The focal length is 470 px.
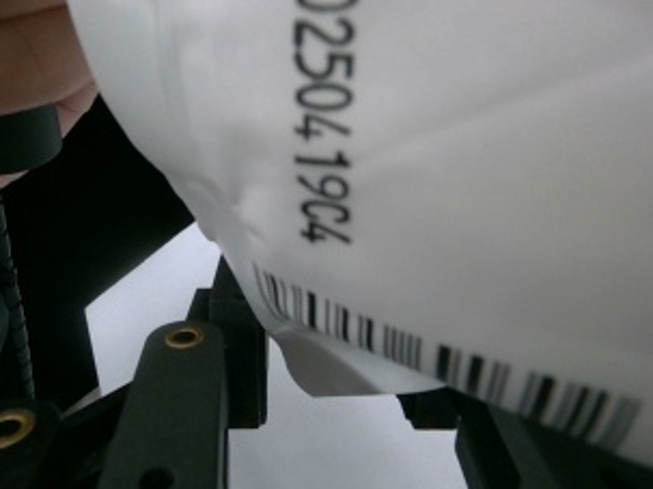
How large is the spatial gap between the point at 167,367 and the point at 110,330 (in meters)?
0.32

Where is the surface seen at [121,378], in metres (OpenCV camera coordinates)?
(-0.137, 0.089, 0.302)

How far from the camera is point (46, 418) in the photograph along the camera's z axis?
0.06 metres

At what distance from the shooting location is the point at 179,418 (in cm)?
6.0

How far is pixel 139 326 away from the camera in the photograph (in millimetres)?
337

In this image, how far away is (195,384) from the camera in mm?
66

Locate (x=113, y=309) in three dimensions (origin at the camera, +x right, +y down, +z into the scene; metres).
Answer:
(-0.176, 0.053, 0.372)

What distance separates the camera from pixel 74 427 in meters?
0.06

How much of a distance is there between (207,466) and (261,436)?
0.602 feet

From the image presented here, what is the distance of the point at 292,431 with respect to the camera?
21.9 cm

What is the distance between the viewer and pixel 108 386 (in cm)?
30.0

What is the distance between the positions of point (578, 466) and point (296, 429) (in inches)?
7.00

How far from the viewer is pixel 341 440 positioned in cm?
20.6

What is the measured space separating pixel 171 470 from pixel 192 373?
16mm

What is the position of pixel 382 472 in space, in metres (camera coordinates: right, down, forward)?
(0.022, 0.090, 0.189)

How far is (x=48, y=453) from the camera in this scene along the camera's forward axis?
5.6 centimetres

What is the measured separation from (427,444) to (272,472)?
0.07m
